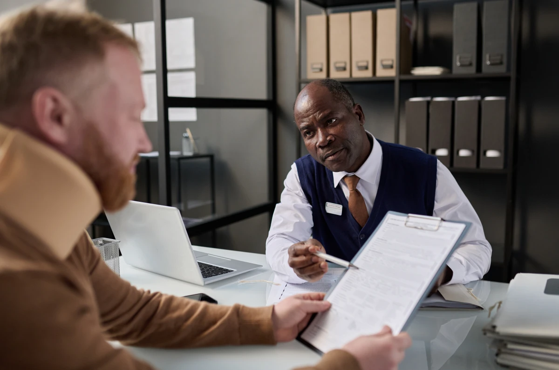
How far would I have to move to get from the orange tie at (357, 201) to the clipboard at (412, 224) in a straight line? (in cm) Just about 63.2 cm.
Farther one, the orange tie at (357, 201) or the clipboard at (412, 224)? Probably the orange tie.
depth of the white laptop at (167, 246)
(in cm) 173.0 cm, roughly.
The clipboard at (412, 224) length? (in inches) 14.4 in, roughly.
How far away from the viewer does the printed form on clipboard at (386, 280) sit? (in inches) Close to 53.1 in.
